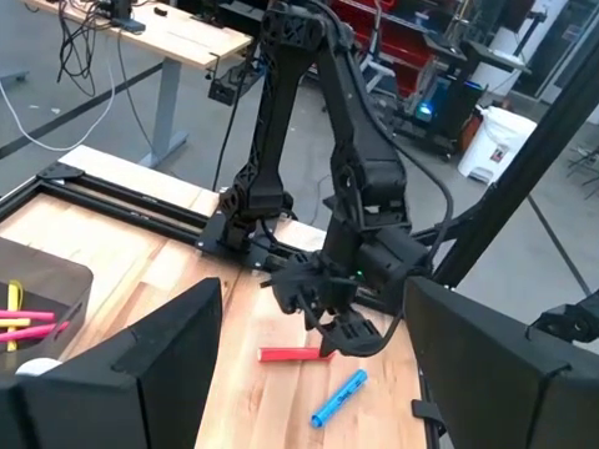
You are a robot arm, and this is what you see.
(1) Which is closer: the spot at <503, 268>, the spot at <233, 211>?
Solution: The spot at <233, 211>.
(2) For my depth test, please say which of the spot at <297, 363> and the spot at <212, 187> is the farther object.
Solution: The spot at <212, 187>.
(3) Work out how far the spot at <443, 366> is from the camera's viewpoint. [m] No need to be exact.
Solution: 0.1 m.
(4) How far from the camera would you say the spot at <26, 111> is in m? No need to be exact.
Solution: 2.4 m.
